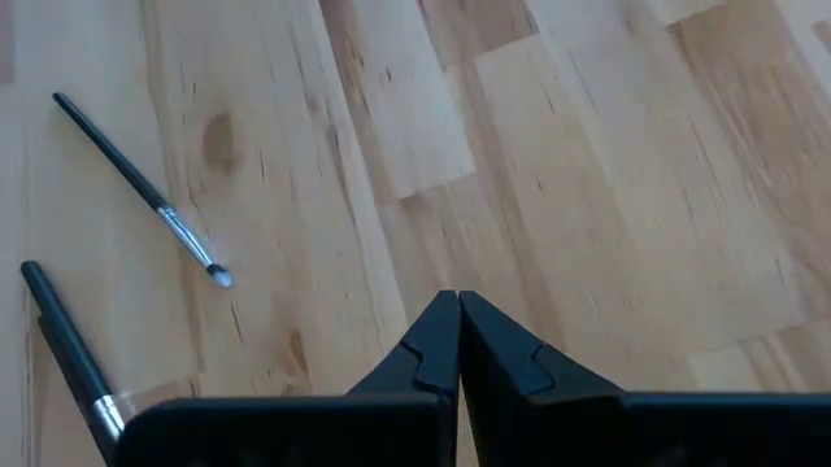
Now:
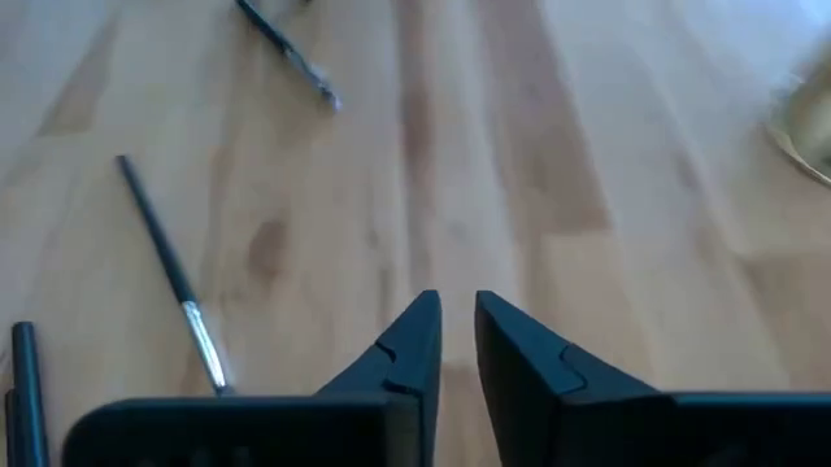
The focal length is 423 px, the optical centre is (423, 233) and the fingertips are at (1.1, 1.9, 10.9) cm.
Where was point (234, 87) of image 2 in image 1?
out of view
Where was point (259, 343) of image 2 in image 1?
[234, 223]
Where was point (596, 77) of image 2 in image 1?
out of view
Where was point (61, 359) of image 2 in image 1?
[72, 284]
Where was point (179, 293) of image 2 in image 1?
[151, 202]
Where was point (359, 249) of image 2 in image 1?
[301, 116]
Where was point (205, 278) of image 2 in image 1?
[171, 181]
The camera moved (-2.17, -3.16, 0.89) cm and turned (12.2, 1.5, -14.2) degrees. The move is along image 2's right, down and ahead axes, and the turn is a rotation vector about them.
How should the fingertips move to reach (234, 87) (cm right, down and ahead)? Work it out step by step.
In image 1: out of view, so can't triangulate
Depth ~ 24.4 cm
Right of the camera = (x - centre x) * depth / focal length = (234 - 423) * 24.4 / 423 = -10.9 cm
Down from the camera = (y - centre y) * depth / focal length = (87 - 233) * 24.4 / 423 = -8.4 cm
Offset = (right, down, depth) - fingertips = (-10.9, -8.4, 24.4) - (1.1, 1.9, 10.9) = (-12.0, -10.3, 13.5) cm
Between the fingers? no
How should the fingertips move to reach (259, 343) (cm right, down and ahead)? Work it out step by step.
In image 1: (234, 223)
Lens distortion: small
Without the rotation = (234, 223) rotated by (-12.2, -1.5, 14.2) degrees = (217, 265)
Parallax in y = 265 - 343 = -78 px
Pixels from centre = 265 - 233 = 32 px
Depth = (focal length * move down - pixels from centre * move ahead) / parallax = (423 * (-3.16) - 32 * 0.89) / (-78) = (-1336.68 - 28.48) / (-78) = -1365.16 / (-78) = 17.5 cm
Right of the camera = (x - centre x) * depth / focal length = (259 - 423) * 17.5 / 423 = -6.8 cm
Down from the camera = (y - centre y) * depth / focal length = (343 - 233) * 17.5 / 423 = 4.6 cm
Offset = (right, down, depth) - fingertips = (-6.8, 4.6, 17.5) - (1.1, 1.9, 10.9) = (-7.9, 2.7, 6.6) cm
Between the fingers? no
